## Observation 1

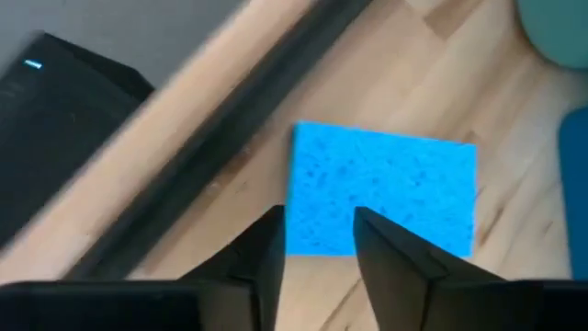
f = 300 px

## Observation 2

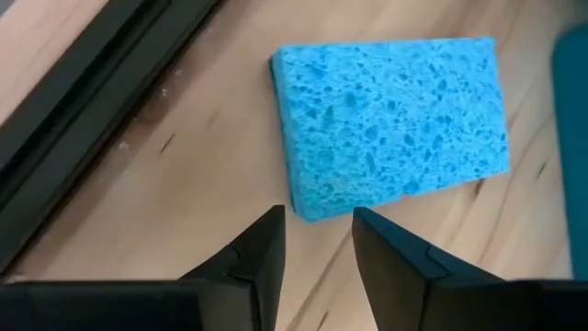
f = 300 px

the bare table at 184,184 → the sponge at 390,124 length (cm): 7.7
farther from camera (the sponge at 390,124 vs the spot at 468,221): spot at 468,221
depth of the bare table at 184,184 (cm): 10.2
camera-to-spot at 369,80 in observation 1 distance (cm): 15.6
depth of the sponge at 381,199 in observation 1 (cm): 14.1
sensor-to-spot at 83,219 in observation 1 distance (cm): 11.4
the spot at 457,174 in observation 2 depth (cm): 12.1
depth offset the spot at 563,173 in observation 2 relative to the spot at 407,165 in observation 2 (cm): 5.3
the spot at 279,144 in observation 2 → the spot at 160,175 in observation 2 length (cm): 4.3
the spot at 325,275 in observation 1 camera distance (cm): 15.2
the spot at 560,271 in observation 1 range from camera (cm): 18.9
